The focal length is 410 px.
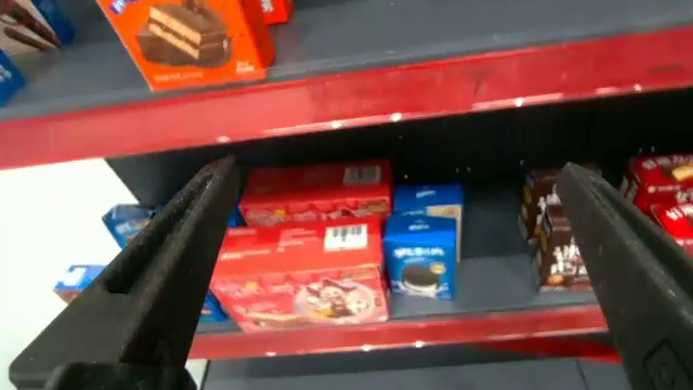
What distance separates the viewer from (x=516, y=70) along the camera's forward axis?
304 millimetres

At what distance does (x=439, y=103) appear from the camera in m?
0.322

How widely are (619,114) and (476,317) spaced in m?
0.435

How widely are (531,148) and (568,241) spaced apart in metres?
0.249

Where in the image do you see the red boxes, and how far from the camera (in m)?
(310,250), 0.669 m

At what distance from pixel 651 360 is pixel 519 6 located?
33.9 centimetres

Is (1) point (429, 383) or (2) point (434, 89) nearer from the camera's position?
(2) point (434, 89)

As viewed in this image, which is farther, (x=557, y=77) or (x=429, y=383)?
(x=429, y=383)

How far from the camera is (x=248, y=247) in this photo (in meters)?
0.709

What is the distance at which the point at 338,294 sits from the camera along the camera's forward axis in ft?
2.204

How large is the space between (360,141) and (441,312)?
1.104 ft

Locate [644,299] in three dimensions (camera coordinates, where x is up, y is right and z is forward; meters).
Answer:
(-0.022, 0.063, 0.082)

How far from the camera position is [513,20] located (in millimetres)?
327

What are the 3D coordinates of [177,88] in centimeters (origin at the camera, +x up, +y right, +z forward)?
(8.7, -13.7, 34.1)

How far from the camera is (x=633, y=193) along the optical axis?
1.963ft

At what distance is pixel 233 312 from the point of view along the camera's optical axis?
2.407 ft

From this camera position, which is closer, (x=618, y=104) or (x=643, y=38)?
(x=643, y=38)

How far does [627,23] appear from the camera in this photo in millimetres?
294
